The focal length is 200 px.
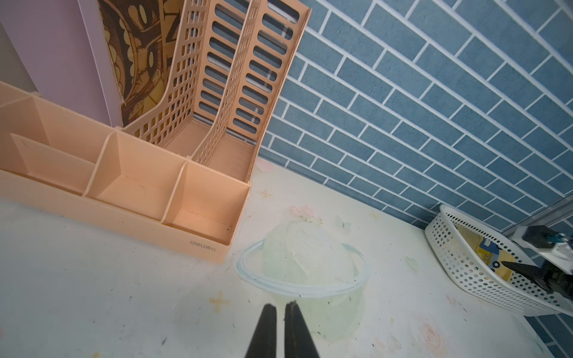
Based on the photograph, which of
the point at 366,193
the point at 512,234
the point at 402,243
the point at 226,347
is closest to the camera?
the point at 226,347

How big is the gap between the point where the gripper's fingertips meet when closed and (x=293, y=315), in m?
0.015

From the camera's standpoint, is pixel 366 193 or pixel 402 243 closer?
pixel 402 243

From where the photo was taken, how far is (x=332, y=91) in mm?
435

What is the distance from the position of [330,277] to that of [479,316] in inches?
16.31

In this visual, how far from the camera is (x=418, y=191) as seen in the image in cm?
58.4

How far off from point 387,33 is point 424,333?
0.513 meters

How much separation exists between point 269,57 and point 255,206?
28.4 centimetres

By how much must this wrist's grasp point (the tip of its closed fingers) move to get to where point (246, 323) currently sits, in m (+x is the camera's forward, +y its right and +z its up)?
(0.150, -0.041, -0.101)

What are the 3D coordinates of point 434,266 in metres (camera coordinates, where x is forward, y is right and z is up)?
(0.521, 0.402, -0.184)

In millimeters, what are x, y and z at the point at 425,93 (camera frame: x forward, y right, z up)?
(428, 311, 195)

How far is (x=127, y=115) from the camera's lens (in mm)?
262

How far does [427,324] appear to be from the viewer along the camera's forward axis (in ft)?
1.228

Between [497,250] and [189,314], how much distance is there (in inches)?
36.03

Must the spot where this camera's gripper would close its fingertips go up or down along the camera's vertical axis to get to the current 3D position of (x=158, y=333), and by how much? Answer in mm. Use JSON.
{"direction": "down", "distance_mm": 86}

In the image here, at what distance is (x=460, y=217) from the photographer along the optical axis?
0.619 meters

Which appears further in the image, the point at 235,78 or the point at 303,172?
the point at 303,172

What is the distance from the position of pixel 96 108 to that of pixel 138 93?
51 millimetres

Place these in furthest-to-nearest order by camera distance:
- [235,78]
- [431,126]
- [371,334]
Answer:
[431,126] → [235,78] → [371,334]

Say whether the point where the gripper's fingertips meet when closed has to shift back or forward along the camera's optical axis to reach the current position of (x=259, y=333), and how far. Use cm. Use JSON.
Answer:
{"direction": "back", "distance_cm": 2.2}

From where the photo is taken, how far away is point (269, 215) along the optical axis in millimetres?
387

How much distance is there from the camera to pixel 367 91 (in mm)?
432

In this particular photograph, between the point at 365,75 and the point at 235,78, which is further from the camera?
the point at 365,75

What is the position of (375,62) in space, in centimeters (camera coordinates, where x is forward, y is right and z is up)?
(39.8, 19.0, 23.9)

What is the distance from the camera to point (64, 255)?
21.1cm

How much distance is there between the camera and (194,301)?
23.7cm

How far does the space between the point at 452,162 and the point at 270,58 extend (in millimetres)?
520
